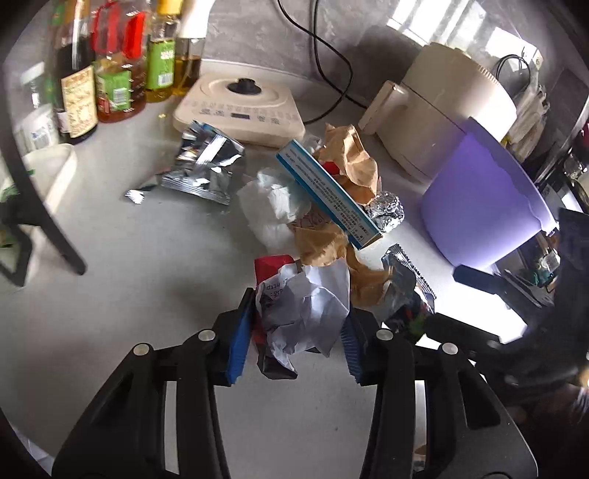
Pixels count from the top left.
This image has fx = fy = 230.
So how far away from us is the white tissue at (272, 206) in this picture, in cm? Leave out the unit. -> 16.5
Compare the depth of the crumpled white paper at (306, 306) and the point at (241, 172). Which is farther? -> point at (241, 172)
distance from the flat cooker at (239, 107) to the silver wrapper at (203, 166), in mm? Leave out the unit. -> 147
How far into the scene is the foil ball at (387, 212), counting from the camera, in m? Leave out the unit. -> 0.216
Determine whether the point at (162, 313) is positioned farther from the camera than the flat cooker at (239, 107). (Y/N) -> N
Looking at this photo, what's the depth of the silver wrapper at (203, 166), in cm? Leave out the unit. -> 17.3
